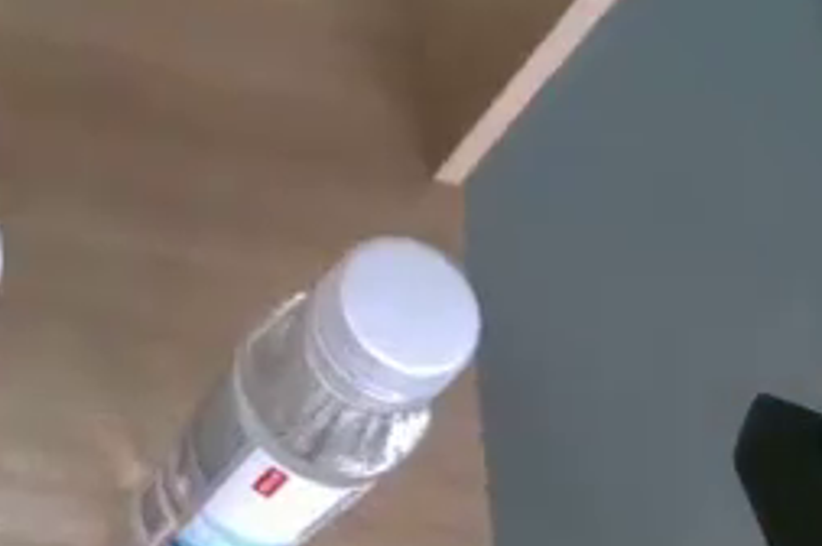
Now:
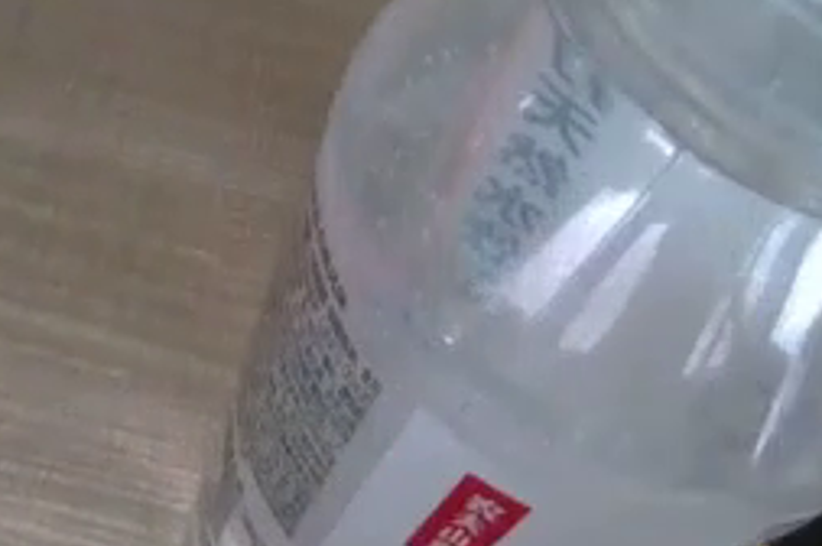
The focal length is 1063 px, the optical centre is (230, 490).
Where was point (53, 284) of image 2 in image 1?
out of view
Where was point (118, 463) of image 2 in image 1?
out of view
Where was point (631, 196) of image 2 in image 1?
moved
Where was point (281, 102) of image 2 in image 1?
out of view
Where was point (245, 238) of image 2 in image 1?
out of view
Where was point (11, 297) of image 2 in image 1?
out of view
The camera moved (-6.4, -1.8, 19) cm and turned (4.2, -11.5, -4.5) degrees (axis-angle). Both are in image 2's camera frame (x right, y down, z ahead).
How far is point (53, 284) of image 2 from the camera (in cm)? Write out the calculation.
In image 1: out of view, so can't triangulate
Depth: about 25.4 cm
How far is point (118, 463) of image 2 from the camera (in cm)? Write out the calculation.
In image 1: out of view, so can't triangulate
Depth: about 24.0 cm
